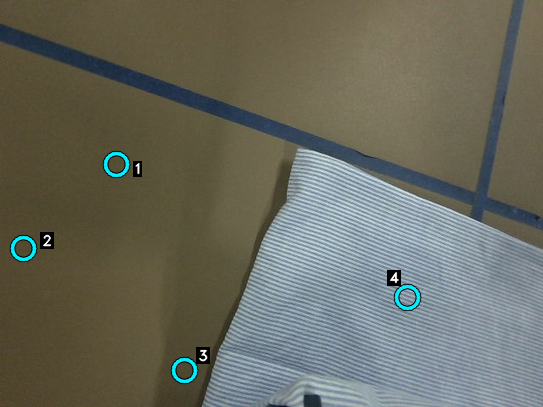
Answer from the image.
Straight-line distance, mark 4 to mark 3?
roughly 14.8cm
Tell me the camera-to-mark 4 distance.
26.0cm from the camera.
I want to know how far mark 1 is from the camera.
The depth is 23.5cm.
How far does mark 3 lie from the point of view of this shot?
Roughly 23.5cm from the viewpoint.
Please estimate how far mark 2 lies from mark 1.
My estimate is 6.9cm.
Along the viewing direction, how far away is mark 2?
About 22.2cm from the camera.
